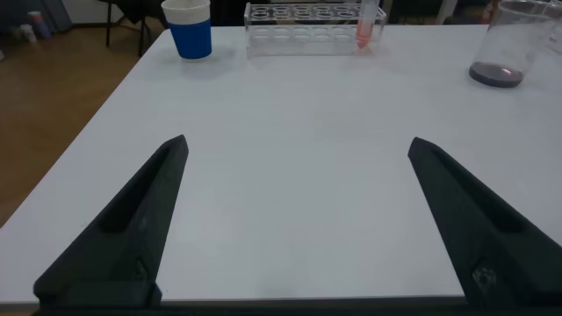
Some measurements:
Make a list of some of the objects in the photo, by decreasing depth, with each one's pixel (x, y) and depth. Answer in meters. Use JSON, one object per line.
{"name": "blue and white cup", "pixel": [189, 21], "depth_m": 0.444}
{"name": "clear beaker with dark liquid", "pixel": [511, 43], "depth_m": 0.385}

